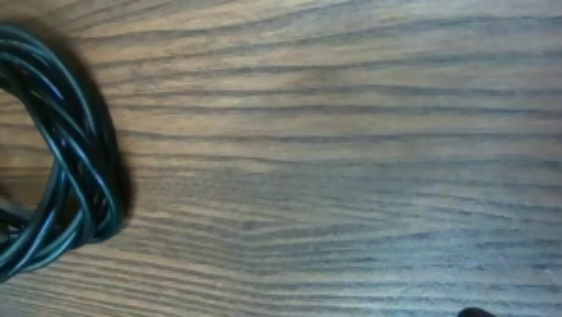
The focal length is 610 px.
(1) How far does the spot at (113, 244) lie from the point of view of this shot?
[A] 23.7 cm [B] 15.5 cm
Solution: [A]
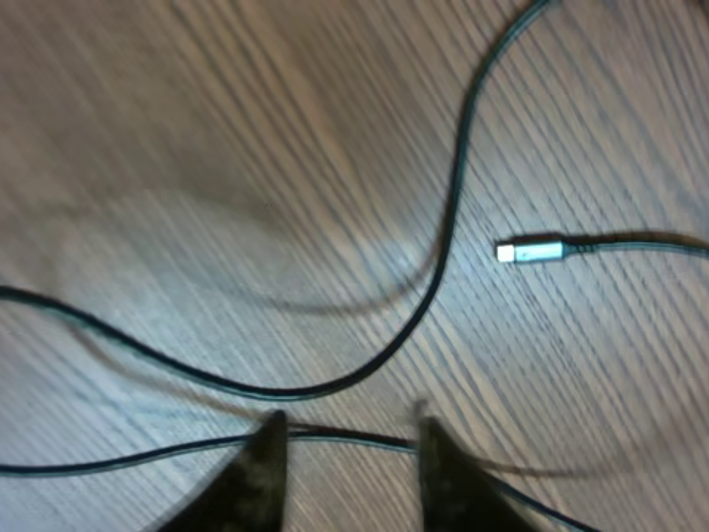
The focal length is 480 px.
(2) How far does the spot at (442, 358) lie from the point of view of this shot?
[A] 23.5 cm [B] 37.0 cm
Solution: [A]
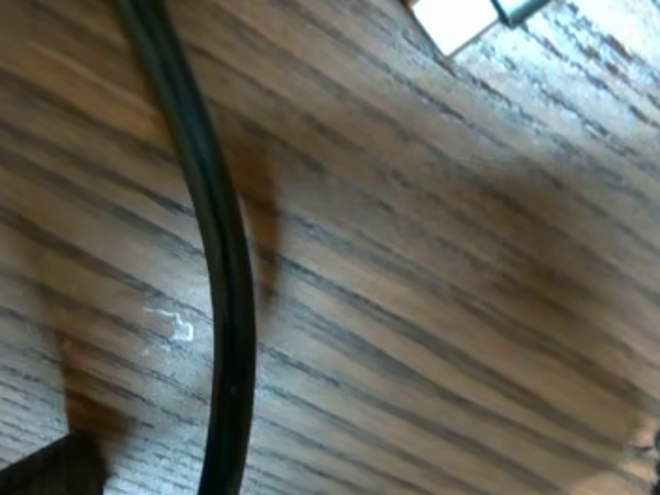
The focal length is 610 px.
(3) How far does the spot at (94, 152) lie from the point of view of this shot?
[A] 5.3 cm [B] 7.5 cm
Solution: [B]
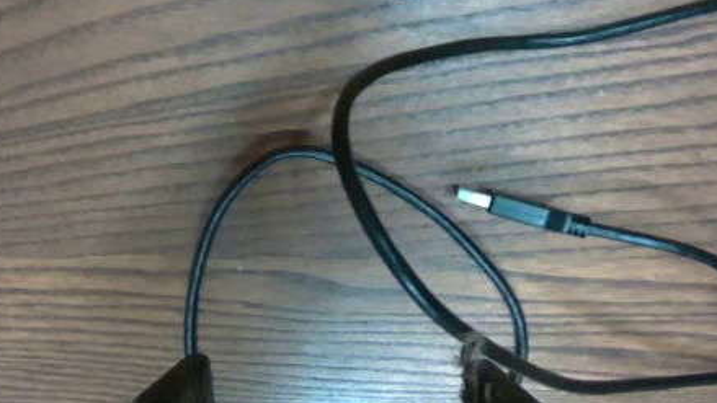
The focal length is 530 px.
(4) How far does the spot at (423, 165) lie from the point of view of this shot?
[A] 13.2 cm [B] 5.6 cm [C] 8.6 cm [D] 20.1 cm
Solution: [D]
